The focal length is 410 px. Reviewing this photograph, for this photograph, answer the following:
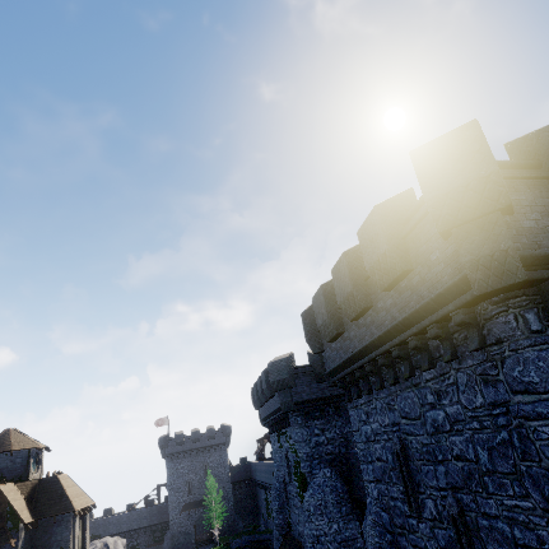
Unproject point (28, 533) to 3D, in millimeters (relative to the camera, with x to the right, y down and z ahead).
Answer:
(-20136, 21538, 35715)

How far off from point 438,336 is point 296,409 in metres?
17.6

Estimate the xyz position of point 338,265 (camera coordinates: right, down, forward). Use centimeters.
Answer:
(203, -26, 1247)

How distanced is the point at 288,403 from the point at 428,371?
16241mm

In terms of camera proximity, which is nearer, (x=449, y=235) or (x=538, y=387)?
(x=538, y=387)

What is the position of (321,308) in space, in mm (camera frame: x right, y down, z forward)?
(1748, 1245, 14379)

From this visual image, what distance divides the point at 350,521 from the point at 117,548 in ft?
106

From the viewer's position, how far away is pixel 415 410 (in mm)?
10444

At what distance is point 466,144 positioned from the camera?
24.0ft

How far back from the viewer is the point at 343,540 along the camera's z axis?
2167 centimetres

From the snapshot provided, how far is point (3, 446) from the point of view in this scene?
39.0 metres

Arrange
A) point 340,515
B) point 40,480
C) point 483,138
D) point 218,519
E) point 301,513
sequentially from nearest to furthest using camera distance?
point 483,138, point 340,515, point 301,513, point 40,480, point 218,519

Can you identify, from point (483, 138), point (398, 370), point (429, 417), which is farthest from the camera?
point (398, 370)

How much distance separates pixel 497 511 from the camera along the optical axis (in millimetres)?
7650

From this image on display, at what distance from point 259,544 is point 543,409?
53.0m

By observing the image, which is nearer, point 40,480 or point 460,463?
point 460,463

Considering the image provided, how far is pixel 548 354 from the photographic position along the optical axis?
672 centimetres

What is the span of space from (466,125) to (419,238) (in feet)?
8.19

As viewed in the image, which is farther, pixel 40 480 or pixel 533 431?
pixel 40 480

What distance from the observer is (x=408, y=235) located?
30.4ft

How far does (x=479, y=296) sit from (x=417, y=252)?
7.00ft

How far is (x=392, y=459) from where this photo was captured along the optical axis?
11968 mm

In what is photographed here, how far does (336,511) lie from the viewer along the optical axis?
22.4m
